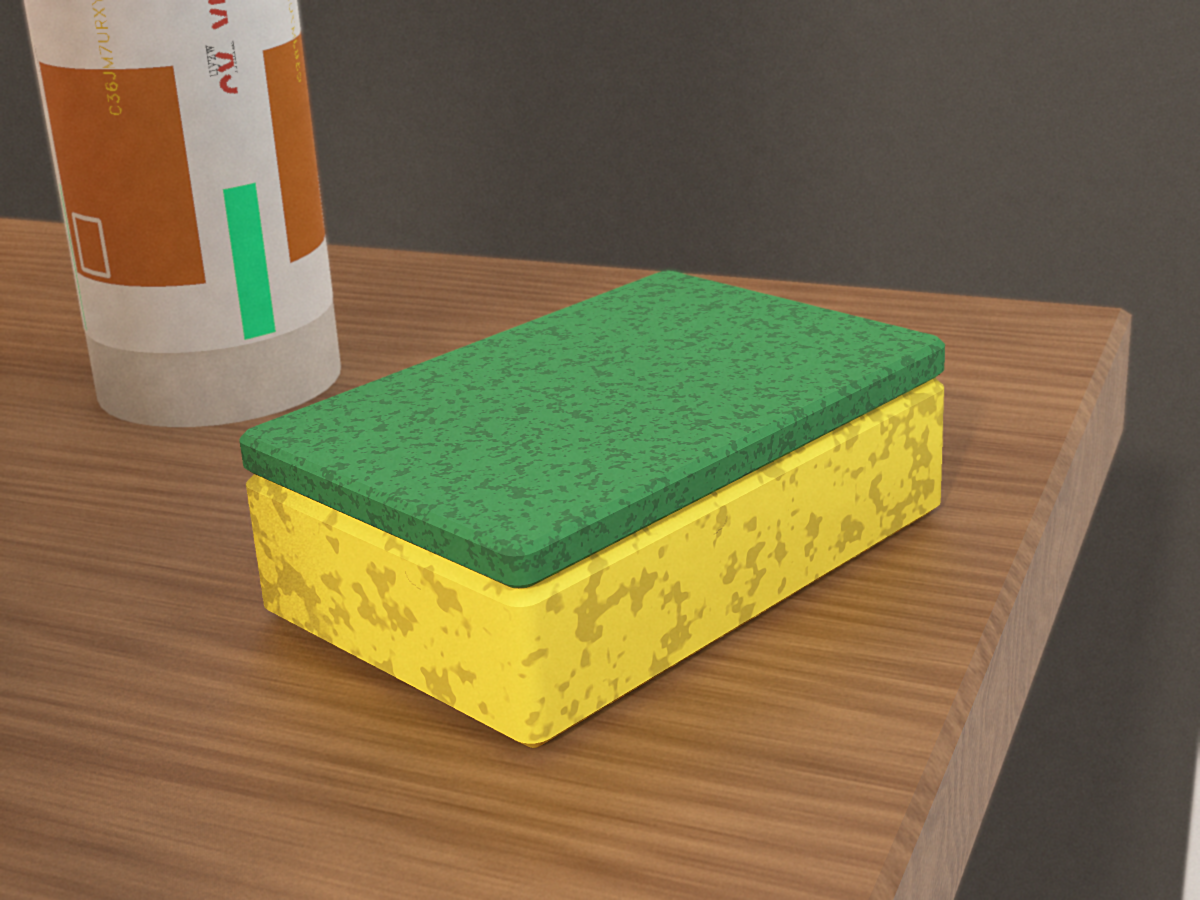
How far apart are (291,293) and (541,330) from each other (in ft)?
0.23

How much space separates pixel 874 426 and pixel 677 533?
0.04 metres

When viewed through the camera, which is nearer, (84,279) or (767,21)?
(84,279)

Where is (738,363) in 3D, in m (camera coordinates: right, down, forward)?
(0.021, -0.013, 0.263)

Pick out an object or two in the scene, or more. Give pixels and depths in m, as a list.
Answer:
- sponge (593, 492): 0.224 m

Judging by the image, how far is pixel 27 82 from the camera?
77.1cm

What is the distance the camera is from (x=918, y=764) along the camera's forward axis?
0.711 feet

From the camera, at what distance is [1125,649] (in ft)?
2.21

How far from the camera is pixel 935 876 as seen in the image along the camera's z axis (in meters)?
0.22

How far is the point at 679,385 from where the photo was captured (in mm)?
256

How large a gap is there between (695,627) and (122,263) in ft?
0.46

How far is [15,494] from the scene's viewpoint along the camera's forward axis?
0.30m

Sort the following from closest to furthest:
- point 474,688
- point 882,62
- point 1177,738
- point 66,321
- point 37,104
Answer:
point 474,688
point 66,321
point 882,62
point 1177,738
point 37,104

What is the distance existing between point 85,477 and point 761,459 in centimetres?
13.4

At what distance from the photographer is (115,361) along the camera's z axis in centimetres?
32.9

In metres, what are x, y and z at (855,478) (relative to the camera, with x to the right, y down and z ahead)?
(0.038, 0.004, 0.258)

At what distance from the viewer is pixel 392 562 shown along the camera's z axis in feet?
0.75

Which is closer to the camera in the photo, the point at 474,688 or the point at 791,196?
the point at 474,688
